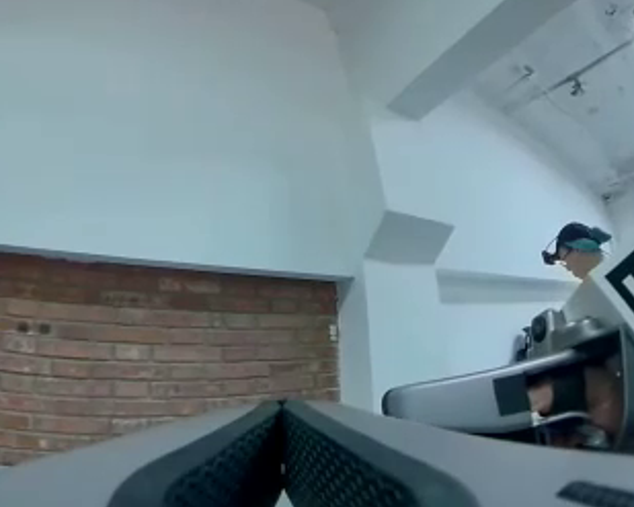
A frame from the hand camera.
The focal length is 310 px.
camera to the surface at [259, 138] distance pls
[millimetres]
1142 millimetres
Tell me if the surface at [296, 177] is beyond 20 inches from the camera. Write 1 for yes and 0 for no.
1
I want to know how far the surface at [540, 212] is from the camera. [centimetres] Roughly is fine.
250 centimetres
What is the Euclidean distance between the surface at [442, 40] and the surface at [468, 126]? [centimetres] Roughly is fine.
134 centimetres
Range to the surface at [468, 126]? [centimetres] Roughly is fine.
217 centimetres
